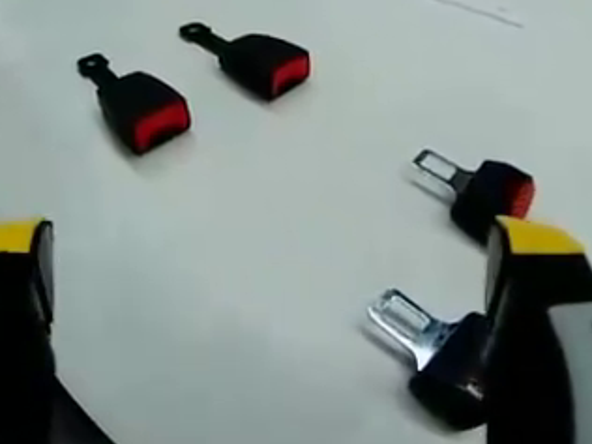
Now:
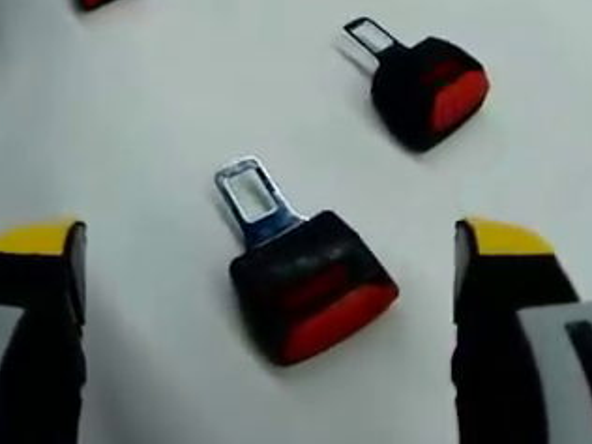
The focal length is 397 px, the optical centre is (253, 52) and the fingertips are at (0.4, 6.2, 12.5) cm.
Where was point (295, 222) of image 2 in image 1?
[448, 328]
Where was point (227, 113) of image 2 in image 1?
[340, 253]
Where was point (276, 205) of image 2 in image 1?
[427, 318]
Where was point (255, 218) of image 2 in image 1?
[414, 335]
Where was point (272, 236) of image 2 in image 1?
[437, 346]
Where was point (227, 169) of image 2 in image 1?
[375, 302]
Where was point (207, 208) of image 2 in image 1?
[359, 339]
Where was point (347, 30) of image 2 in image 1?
[417, 164]
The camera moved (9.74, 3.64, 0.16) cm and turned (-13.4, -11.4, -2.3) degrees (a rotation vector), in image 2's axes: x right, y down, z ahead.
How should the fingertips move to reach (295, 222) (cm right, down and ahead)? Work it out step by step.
Same point in image 1: (448, 328)
Lens distortion: too large to triangulate
Depth by eye ≈ 14.1 cm
Right of the camera ≈ 1.6 cm
Down from the camera ≈ 6.5 cm
Offset = (right, down, depth) − fingertips = (1.6, 6.5, 14.1) − (0.4, 6.2, 12.5) = (1.2, 0.3, 1.6) cm
Between the fingers? no
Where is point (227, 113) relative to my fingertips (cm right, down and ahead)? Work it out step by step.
Same point in image 1: (340, 253)
Lens distortion: noticeable, but triangulation still works here
With the camera's turn undone = (340, 253) rotated by (13.4, 11.4, 2.3) degrees = (410, 160)
Parallax in x = 410 − 227 = 183 px
Pixels from centre = 410 − 253 = 157 px
Depth = (focal length × move right − pixels from centre × move ahead) / parallax = (397 × 9.74 − 157 × 0.16) / 183 = (3866.78 − 25.12) / 183 = 3841.66 / 183 = 21.0 cm
Right of the camera = (x − centre x) × depth / focal length = (227 − 253) × 21.0 / 397 = -1.4 cm
Down from the camera = (y − centre y) × depth / focal length = (113 − 52) × 21.0 / 397 = 3.2 cm
Offset = (right, down, depth) − fingertips = (-1.4, 3.2, 21.0) − (0.4, 6.2, 12.5) = (-1.8, -3.0, 8.5) cm
Between the fingers? no
